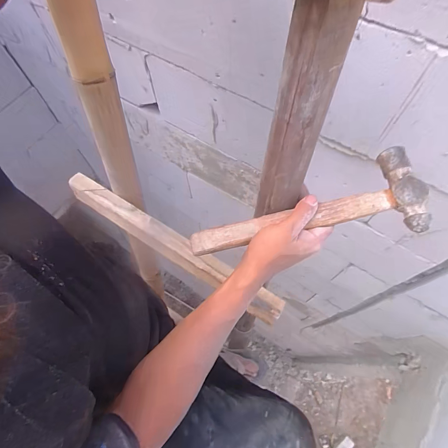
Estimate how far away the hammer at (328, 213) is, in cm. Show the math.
Edge pixels: (189, 240), (431, 216)
Real size across the line of sight ≈ 31.8 cm
Size in pixels = √((431 - 189)² + (240 - 216)²) = 243 px
Focal length ≈ 290 px
Depth = focal length × real size / size in pixels = 290 × 31.8 / 243 = 38.0 cm
